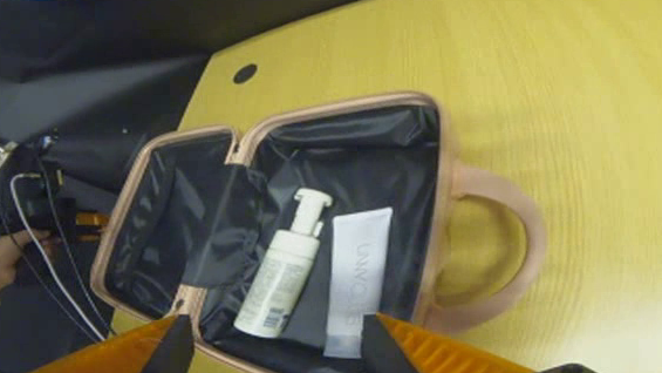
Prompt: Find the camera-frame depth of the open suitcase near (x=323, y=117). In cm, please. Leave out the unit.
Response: 34.3

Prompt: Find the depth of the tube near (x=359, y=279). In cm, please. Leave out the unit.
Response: 30.8

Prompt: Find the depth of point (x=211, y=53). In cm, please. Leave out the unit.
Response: 63.4

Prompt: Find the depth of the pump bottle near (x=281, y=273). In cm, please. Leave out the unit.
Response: 31.6

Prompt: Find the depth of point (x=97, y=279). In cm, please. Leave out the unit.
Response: 37.3

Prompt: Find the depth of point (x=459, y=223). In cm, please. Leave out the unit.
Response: 30.4

